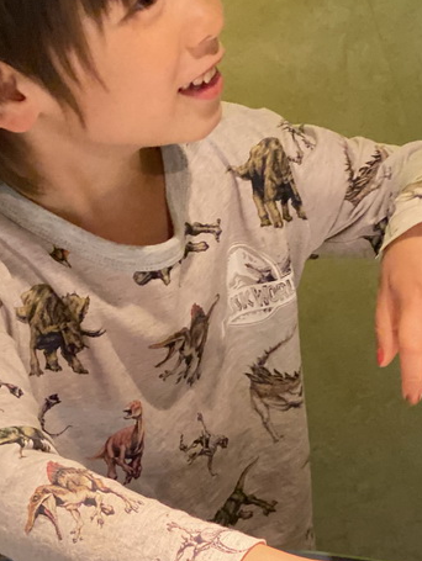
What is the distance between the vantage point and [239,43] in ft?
8.50

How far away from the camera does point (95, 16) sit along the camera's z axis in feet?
3.03

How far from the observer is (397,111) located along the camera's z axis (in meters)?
2.41

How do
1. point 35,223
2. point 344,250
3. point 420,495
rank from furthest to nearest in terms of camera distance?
point 420,495
point 344,250
point 35,223

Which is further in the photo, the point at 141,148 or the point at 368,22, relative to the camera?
the point at 368,22

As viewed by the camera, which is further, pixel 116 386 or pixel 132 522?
pixel 116 386

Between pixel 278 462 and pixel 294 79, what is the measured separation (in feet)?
4.40

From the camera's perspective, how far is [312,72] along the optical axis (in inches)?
99.2

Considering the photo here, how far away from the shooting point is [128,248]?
107cm

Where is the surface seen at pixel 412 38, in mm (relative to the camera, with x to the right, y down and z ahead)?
(398, -476, 2587)

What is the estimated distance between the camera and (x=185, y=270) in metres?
1.12

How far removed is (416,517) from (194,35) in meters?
1.03

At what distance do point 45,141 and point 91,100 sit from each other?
8 cm

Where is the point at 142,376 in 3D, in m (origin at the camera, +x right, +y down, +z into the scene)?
(-0.06, 0.08, 1.13)

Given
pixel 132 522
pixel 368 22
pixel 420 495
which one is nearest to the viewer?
pixel 132 522

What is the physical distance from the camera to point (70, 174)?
42.3 inches

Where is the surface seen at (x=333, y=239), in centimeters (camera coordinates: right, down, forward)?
(11, -4, 121)

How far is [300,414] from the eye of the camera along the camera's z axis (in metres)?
1.29

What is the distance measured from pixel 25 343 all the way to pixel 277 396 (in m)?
0.31

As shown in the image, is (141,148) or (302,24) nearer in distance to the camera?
(141,148)

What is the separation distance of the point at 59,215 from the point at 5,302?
0.11 m

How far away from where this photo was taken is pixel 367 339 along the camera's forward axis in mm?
2050

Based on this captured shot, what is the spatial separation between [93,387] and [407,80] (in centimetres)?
153
